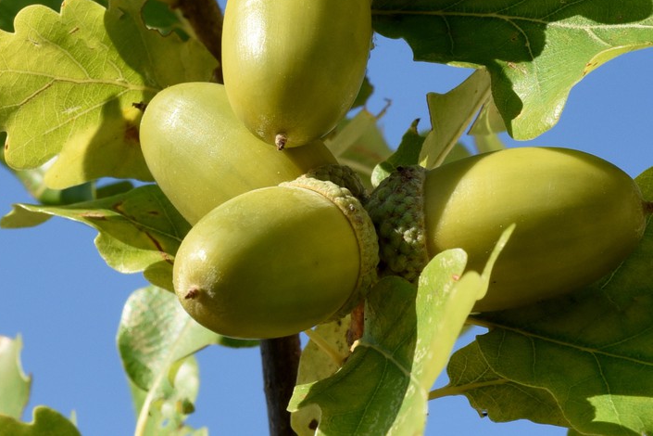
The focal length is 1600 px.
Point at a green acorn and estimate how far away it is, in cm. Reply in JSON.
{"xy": [499, 197], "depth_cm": 16.9}
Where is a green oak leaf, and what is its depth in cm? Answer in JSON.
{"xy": [73, 85], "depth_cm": 20.1}
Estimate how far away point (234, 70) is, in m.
0.171
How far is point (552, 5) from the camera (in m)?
0.189
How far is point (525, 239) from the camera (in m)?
0.167
